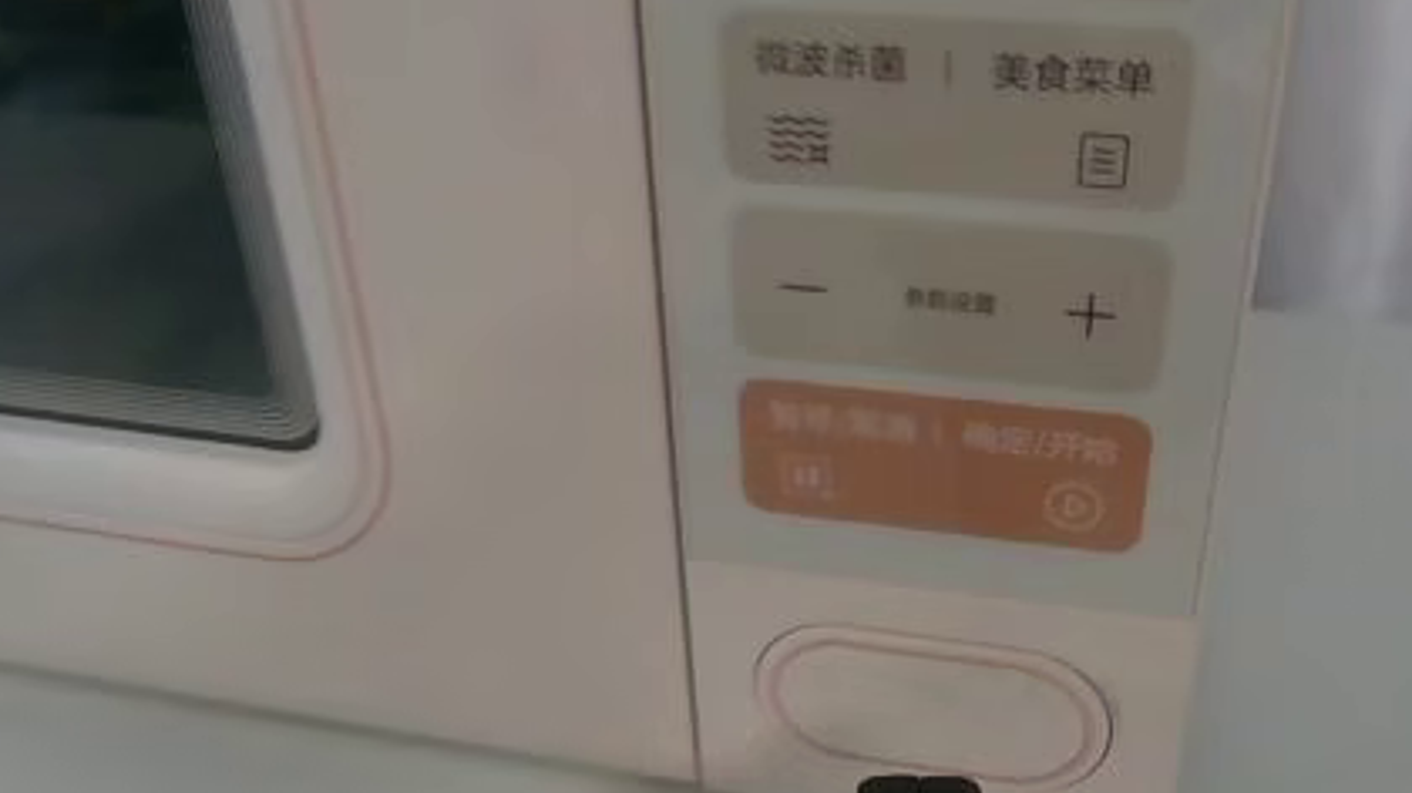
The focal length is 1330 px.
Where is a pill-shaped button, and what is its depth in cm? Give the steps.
Pixel: (943, 717)
Opposite edges: (764, 683), (1107, 732)
Size in the image = √((1107 − 764)² + (732 − 683)²) = 346 px
Real size ≈ 5.6 cm
Distance = focal length × real size ÷ size in the image = 1330 × 5.6 ÷ 346 = 21.5 cm
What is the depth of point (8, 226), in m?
0.217
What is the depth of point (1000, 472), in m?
0.189
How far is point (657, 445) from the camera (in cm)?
20.0
